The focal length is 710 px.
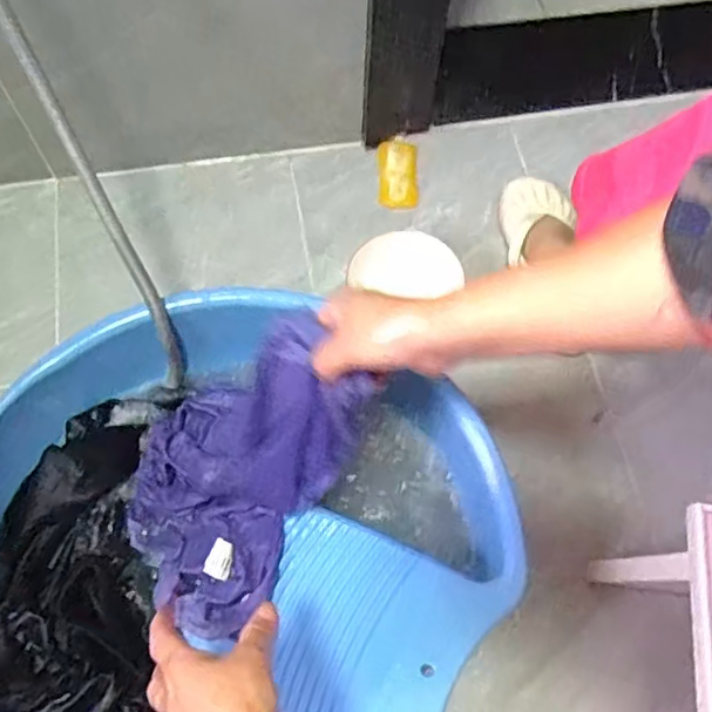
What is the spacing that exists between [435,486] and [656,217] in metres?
0.39

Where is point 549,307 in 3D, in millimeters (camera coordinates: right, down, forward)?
(102, -25, 375)

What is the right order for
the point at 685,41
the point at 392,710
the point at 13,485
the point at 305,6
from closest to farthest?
the point at 392,710 < the point at 13,485 < the point at 305,6 < the point at 685,41

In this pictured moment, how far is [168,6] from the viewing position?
28.65 inches

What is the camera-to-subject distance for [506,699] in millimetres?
673

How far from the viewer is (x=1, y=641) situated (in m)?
0.59

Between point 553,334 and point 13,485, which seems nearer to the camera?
point 553,334

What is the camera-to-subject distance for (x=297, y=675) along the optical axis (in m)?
0.55

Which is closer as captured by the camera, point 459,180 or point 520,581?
point 520,581

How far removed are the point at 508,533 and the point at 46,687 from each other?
15.80 inches

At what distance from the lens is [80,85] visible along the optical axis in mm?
782

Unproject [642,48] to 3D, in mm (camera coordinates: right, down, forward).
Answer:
(410, -441, 1019)

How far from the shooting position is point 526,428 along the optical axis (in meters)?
0.80

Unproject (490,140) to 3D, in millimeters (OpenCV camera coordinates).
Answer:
(181, -289, 951)

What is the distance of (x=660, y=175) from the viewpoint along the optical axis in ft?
1.89

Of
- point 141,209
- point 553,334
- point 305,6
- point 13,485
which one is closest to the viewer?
point 553,334

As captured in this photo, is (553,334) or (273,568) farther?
(273,568)

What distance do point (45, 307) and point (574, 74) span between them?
30.81 inches

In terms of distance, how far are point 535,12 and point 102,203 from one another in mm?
843

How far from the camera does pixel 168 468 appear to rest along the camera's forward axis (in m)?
0.68

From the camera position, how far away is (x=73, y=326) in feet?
2.77

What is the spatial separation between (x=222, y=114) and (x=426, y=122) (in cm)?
26.4

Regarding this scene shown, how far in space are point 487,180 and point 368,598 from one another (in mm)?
596
